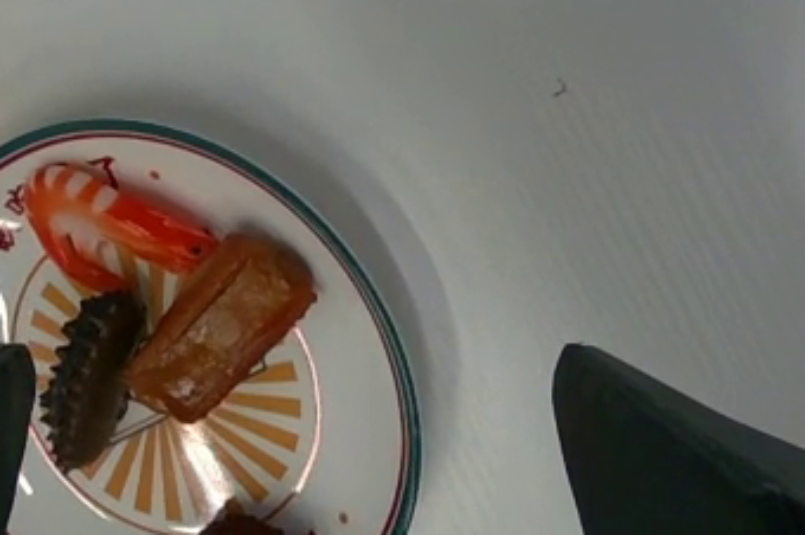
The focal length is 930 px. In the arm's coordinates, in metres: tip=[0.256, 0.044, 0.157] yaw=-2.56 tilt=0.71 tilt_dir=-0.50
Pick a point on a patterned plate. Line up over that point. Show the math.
Patterned plate: pixel (308, 441)
Where the gripper would land: (479, 191)
Error right in the picture ≈ -0.053 m
Error up in the picture ≈ -0.090 m
Picture right, in the arm's axes = (cos(yaw), sin(yaw)) = (cos(-2.56), sin(-2.56)) = (-0.836, -0.549)
Picture up, in the arm's axes = (-sin(yaw), cos(yaw)) = (0.549, -0.836)
Move = error right × picture right + error up × picture up = -0.053 × (-0.836, -0.549) + (-0.090) × (0.549, -0.836) = (-0.005, 0.104) m
New position = tip + move = (0.256, 0.044) + (-0.005, 0.104) = (0.251, 0.148) m
Length of the move = √((-0.005)² + 0.104²) = 0.104 m
Already lined up (within 0.02 m)? 0.104 ≥ 0.02, so no
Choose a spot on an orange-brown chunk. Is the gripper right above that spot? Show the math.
Orange-brown chunk: pixel (247, 294)
Where the gripper would land: (479, 191)
Error right in the picture ≈ -0.066 m
Error up in the picture ≈ -0.033 m
Picture right, in the arm's axes = (cos(yaw), sin(yaw)) = (cos(-2.56), sin(-2.56)) = (-0.836, -0.549)
Picture up, in the arm's axes = (-sin(yaw), cos(yaw)) = (0.549, -0.836)
Move = error right × picture right + error up × picture up = -0.066 × (-0.836, -0.549) + (-0.033) × (0.549, -0.836) = (0.037, 0.064) m
New position = tip + move = (0.256, 0.044) + (0.037, 0.064) = (0.293, 0.108) m
Length of the move = √(0.037² + 0.064²) = 0.074 m
Lined up (within 0.02 m)? 0.074 ≥ 0.02, so no
